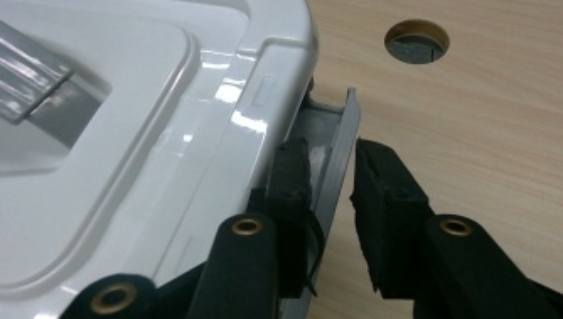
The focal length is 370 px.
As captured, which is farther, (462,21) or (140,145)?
(462,21)

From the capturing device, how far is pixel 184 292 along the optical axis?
65mm

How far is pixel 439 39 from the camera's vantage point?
0.293 meters

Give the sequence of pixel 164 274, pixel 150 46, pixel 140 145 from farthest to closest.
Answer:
pixel 150 46 > pixel 140 145 > pixel 164 274

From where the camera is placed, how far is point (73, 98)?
165 mm

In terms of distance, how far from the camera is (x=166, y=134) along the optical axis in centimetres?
14.8

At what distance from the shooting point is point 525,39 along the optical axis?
26.6cm

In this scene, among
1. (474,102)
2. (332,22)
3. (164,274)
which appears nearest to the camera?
(164,274)

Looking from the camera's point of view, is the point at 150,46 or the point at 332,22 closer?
the point at 150,46

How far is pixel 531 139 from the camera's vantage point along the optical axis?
0.747ft

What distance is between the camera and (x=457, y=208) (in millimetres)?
216

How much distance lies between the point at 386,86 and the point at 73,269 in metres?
0.227

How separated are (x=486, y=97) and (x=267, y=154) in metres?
0.210

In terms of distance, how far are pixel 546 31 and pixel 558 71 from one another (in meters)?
0.041

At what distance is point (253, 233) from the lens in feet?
0.229

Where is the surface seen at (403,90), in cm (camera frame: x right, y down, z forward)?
(9.0, -5.1, 26.3)

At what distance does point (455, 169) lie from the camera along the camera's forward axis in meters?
0.227

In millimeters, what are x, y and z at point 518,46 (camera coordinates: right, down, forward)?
(180, -86, 264)

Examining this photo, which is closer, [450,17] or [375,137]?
[375,137]

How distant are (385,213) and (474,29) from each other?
269mm

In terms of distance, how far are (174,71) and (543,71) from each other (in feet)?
0.827

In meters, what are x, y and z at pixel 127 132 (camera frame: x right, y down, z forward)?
(-0.059, -0.011, 0.143)

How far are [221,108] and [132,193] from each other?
0.043 meters
